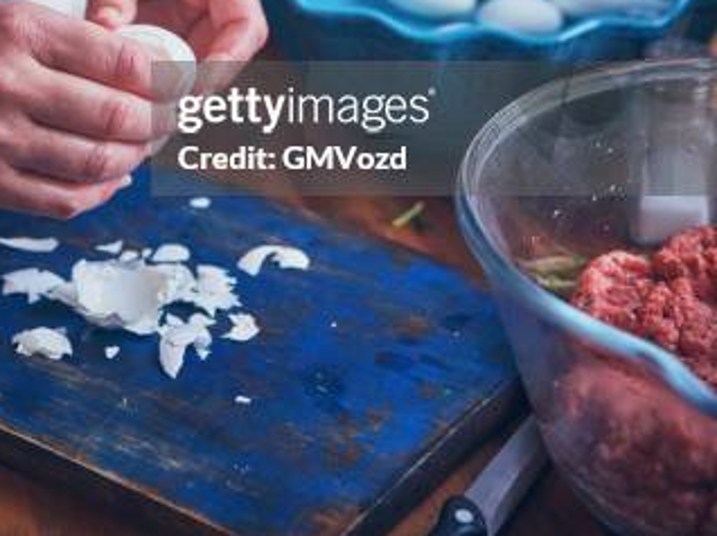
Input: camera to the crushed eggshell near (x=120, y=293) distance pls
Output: Looks like 48.6 inches.
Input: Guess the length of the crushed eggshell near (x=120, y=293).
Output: close to 2.0 inches
